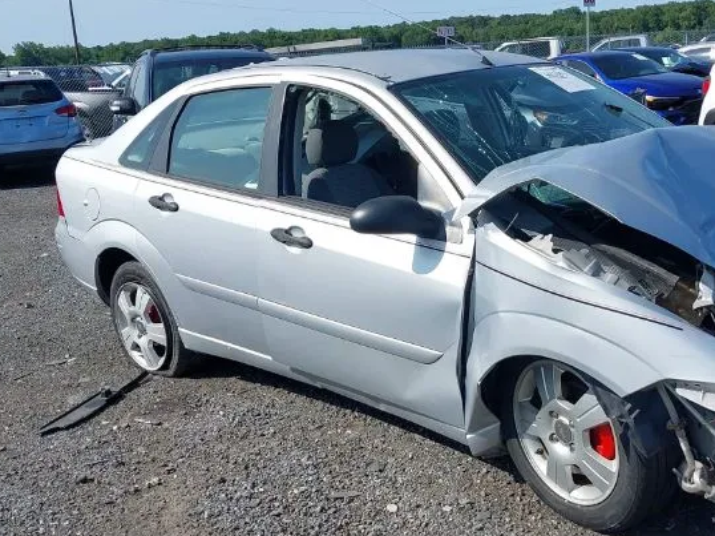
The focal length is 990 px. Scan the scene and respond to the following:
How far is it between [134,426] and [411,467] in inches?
61.8

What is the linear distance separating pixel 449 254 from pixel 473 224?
0.15 metres

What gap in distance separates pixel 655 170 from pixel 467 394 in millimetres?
1118

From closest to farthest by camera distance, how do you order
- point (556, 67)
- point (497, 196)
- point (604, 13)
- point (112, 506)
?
point (497, 196)
point (112, 506)
point (556, 67)
point (604, 13)

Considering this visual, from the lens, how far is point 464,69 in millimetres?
4724

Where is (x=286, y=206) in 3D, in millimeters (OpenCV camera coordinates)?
(-320, -276, 4534)

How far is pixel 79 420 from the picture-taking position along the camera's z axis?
17.2ft

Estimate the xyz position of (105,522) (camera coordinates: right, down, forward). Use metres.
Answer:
(-1.05, 1.06, 4.19)

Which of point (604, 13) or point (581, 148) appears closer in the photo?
point (581, 148)

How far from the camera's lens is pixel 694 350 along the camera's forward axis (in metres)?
3.10

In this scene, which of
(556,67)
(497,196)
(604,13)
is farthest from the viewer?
(604,13)

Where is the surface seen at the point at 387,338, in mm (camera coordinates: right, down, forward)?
(124, 291, 4096)

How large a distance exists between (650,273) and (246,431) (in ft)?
7.43

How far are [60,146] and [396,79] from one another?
38.1ft

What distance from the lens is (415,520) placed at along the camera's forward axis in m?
3.92

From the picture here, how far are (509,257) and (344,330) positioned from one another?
0.94 meters

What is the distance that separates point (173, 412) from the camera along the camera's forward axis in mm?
5236

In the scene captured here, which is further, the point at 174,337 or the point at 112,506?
the point at 174,337

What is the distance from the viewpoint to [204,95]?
5.25m

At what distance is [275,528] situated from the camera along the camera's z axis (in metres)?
3.97

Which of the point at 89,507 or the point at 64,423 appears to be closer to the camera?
the point at 89,507

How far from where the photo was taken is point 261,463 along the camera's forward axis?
4.54 m

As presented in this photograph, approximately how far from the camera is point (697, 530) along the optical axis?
363cm
